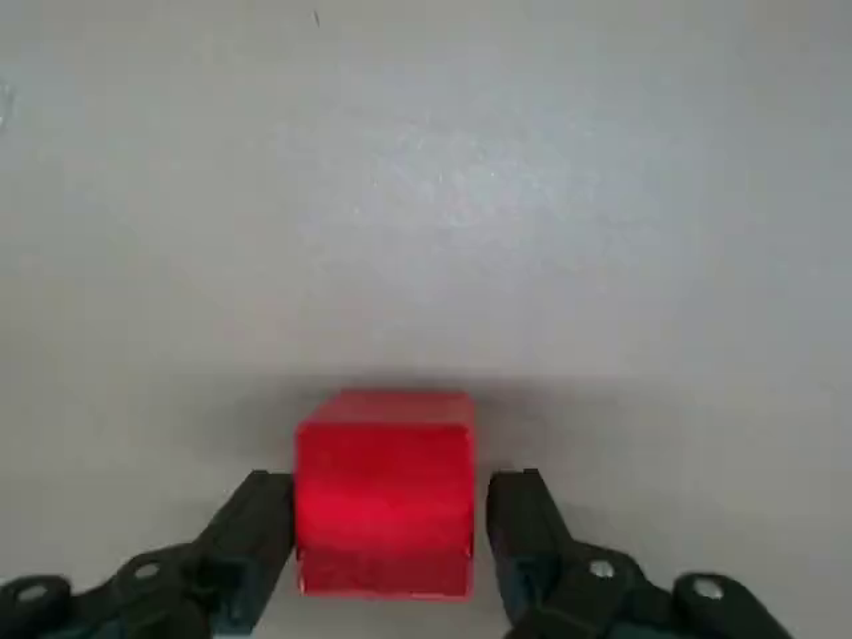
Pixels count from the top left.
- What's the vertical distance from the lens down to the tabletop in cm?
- approximately 18.5 centimetres
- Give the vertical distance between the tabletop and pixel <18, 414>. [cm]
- approximately 0.0 centimetres
